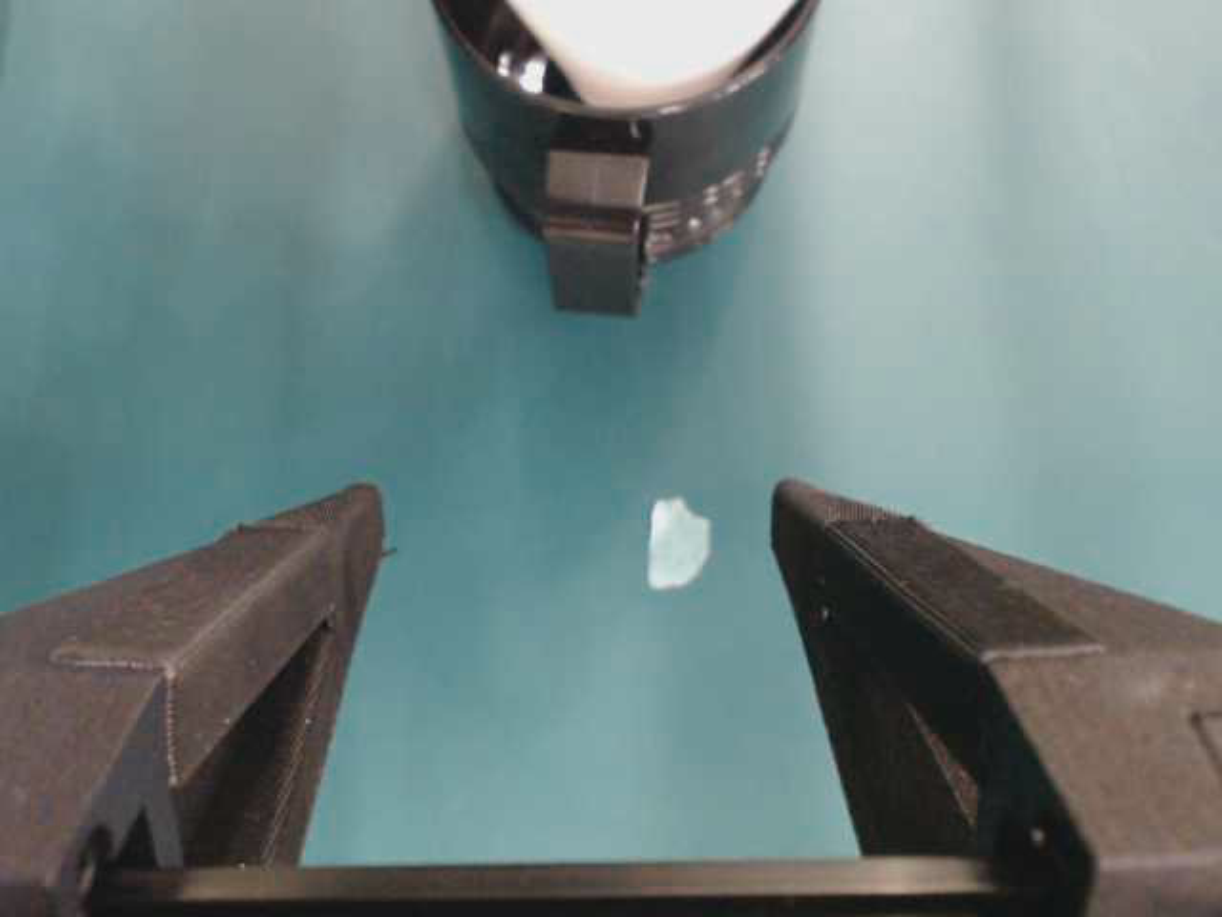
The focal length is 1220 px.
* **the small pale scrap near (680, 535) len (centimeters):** 2
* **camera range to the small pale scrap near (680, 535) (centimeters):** 24
